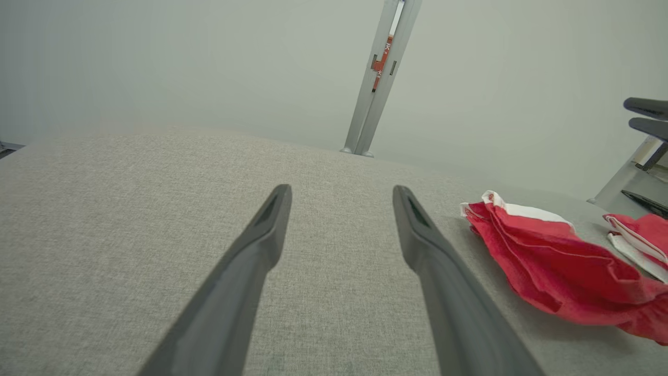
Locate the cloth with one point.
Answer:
(639,235)

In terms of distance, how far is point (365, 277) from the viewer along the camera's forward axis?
0.224 metres

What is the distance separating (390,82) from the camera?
668 mm

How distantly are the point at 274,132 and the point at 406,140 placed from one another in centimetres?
38.6

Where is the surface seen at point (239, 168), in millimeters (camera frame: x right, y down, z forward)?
(-116, -14, 317)

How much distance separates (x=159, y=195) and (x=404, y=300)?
0.251 m

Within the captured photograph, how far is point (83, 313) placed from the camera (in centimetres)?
15.4

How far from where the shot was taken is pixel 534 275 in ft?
0.743

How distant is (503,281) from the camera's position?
25.6 centimetres

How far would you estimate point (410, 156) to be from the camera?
2.609 ft

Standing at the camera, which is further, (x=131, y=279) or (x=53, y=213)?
(x=53, y=213)

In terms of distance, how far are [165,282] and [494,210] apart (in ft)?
1.017

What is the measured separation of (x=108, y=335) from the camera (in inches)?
5.84

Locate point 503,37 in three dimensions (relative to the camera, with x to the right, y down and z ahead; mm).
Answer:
(428, -357, 624)

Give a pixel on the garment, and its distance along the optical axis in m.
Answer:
(553, 267), 0.234 m

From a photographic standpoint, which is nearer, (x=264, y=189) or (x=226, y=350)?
(x=226, y=350)

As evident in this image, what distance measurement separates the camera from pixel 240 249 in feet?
0.240

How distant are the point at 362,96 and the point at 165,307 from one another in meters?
0.632

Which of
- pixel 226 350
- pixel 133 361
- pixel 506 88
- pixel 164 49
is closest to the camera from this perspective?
pixel 226 350
